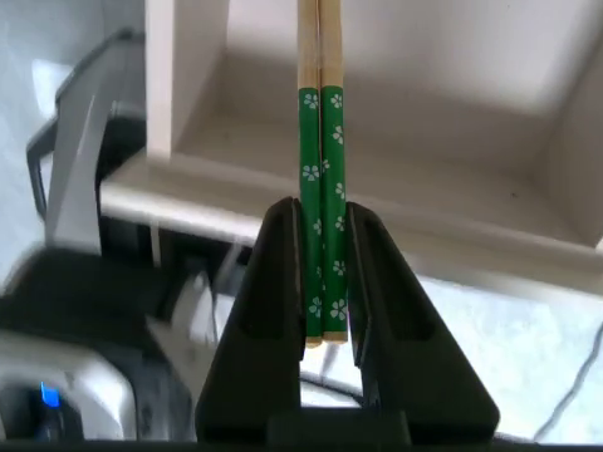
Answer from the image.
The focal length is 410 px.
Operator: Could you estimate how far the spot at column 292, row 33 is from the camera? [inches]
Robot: Looks like 13.8 in.
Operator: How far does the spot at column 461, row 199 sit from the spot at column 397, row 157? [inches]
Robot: Roughly 3.2 in in a straight line.
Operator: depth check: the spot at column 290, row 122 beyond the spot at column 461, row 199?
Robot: yes
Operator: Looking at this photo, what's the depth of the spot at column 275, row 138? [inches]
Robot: 14.4 in.
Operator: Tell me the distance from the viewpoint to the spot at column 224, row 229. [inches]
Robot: Depth: 10.5 in.
